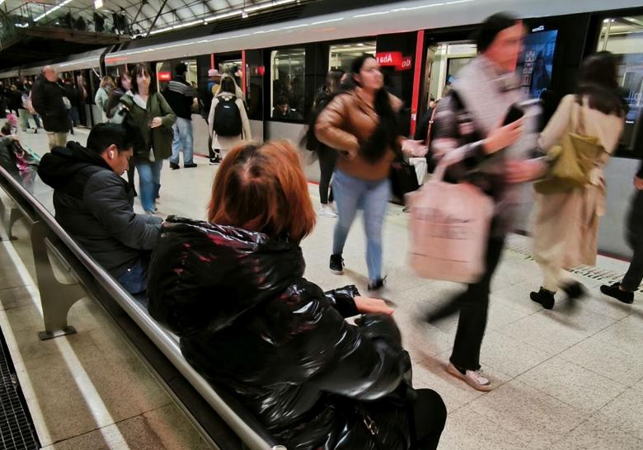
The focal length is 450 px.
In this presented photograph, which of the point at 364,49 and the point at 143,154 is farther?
the point at 364,49

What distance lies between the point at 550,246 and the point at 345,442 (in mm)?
2219

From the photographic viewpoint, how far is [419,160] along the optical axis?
194 inches

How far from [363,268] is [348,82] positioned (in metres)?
1.63

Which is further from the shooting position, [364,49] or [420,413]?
[364,49]

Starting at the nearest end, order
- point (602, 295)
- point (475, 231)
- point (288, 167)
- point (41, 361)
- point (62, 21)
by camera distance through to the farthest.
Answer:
point (288, 167), point (475, 231), point (41, 361), point (602, 295), point (62, 21)

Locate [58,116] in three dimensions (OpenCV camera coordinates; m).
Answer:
(-3.61, -1.50, 6.56)

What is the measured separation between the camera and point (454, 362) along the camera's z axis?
2.32m

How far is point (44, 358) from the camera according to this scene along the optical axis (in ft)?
8.19

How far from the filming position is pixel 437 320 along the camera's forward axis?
246 centimetres

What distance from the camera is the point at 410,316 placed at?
300 centimetres

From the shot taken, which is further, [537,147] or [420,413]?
[537,147]

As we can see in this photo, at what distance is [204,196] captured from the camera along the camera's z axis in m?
6.24

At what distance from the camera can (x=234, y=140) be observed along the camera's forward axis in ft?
21.2

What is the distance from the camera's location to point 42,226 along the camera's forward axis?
100 inches

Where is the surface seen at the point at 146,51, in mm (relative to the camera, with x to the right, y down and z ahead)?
(-3902, -3918, 10551)

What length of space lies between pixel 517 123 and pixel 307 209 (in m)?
1.16

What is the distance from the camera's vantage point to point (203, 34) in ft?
29.4

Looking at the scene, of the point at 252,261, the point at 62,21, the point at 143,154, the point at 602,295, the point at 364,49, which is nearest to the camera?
the point at 252,261

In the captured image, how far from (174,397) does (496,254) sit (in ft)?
4.95

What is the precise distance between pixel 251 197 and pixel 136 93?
17.6 ft

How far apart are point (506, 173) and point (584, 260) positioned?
121cm

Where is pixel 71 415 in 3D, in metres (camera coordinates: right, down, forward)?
(-1.09, 0.84, 2.07)
